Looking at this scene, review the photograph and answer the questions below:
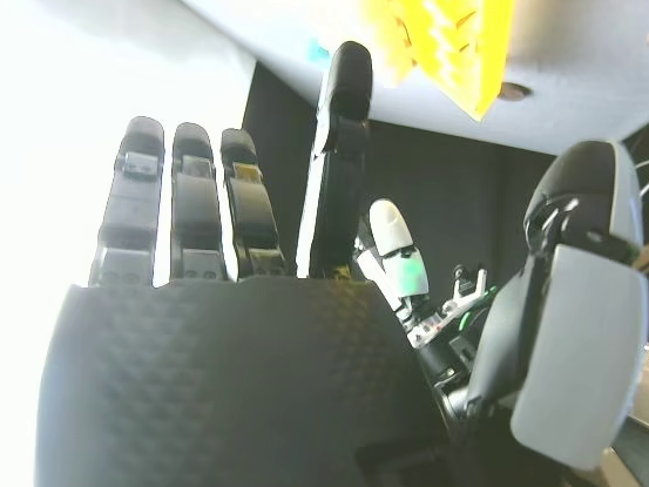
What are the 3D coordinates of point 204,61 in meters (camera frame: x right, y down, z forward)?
(-0.190, -0.289, 0.592)

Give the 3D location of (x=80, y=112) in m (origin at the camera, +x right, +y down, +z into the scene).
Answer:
(-0.296, -0.159, 0.447)

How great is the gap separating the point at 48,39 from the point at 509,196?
4.157ft

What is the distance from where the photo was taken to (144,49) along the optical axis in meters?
0.50

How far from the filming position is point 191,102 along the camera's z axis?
595 mm

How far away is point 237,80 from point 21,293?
0.47m

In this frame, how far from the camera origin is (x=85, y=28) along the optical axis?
1.401ft

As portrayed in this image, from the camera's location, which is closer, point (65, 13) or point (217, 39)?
point (65, 13)

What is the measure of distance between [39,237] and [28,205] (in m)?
0.04

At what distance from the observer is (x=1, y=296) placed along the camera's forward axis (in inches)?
15.96

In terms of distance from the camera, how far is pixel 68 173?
449 millimetres

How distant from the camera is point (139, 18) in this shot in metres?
0.48

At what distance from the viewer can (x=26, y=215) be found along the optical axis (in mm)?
416

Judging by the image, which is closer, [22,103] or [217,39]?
[22,103]

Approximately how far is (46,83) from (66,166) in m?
0.09

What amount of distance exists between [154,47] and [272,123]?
0.994ft

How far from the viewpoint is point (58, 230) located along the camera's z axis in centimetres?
44.8

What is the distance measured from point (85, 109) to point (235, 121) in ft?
0.91

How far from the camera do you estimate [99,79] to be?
0.46 metres

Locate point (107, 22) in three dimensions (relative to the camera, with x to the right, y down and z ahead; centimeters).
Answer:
(-26.4, -26.8, 44.7)

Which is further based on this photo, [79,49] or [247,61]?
[247,61]
